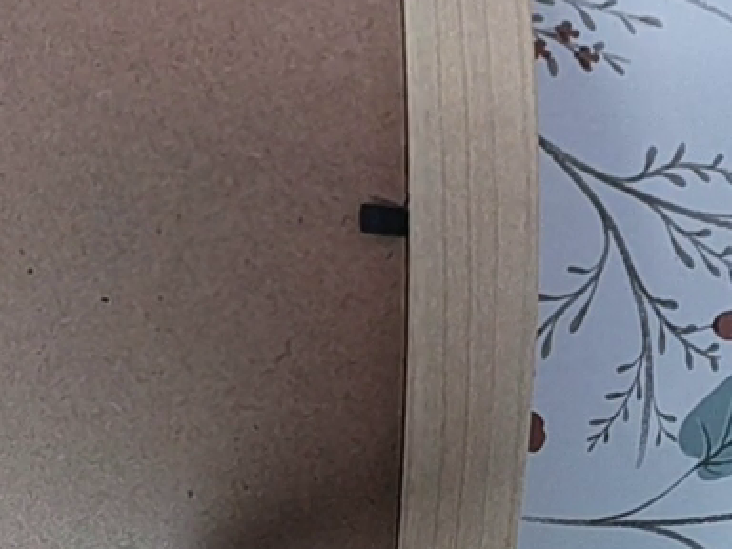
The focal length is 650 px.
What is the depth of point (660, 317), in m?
0.102
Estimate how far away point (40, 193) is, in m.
0.104
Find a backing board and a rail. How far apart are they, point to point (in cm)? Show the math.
Backing board: at (46, 273), depth ≈ 10.6 cm
Rail: at (456, 273), depth ≈ 8.8 cm
Gap across the image ≈ 6.4 cm
Depth gap = 10.6 - 8.8 = 1.8 cm
Distance = √(gap across the image² + depth gap²) = √(6.4² + 1.8²) = 6.6 cm
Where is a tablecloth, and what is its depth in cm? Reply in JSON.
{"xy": [694, 180], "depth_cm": 9.6}
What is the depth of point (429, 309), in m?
0.089
